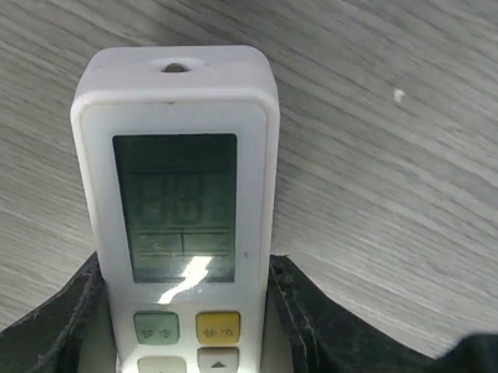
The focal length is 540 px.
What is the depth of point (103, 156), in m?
0.095
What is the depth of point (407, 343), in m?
0.183
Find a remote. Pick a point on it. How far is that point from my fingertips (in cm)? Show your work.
Where the fingertips would meet: pixel (196, 265), depth ≈ 14.9 cm
Remote: pixel (176, 117), depth ≈ 9.0 cm
Ahead = object depth - fingertip depth = 9.0 - 14.9 = -5.9 cm
Right of the fingertips ≈ -0.2 cm
Down from the fingertips ≈ -3.2 cm
Straight-line distance = √(ahead² + right² + down²) = √((-5.9)² + (-0.2)² + (-3.2)²) = 6.7 cm
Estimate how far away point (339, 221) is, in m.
0.154
